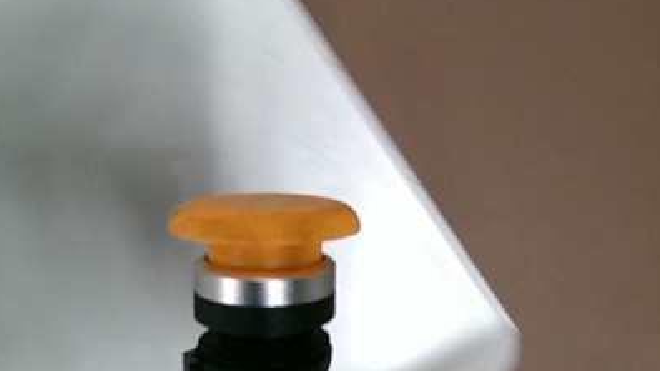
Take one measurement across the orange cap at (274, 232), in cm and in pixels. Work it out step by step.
Physical size ≈ 4.1 cm
Opposite edges: (172, 232), (354, 232)
Size in the image = 354 - 172 = 182 px
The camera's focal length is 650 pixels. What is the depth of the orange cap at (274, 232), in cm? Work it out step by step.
Distance from the camera = focal length * physical size / size in the image = 650 * 4.1 / 182 = 14.6 cm
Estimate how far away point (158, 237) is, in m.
0.275
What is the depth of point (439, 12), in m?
0.402
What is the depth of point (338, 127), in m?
0.280
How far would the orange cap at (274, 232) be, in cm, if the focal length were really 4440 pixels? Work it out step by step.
Distance from the camera = focal length * physical size / size in the image = 4440 * 4.1 / 182 = 100.0 cm
